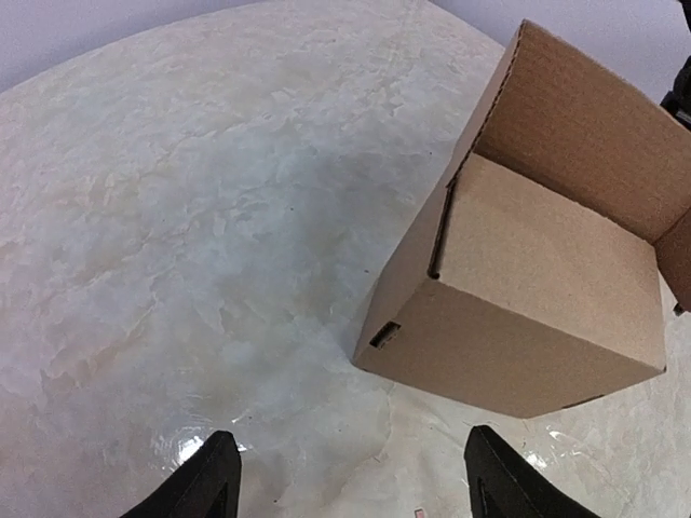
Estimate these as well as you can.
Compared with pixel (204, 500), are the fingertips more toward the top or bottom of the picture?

top

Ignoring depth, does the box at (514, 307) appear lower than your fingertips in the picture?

no

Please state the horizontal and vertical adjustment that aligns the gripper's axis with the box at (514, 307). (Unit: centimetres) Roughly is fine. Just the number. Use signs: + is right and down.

[+5, -3]

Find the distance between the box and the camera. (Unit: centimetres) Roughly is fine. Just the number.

11

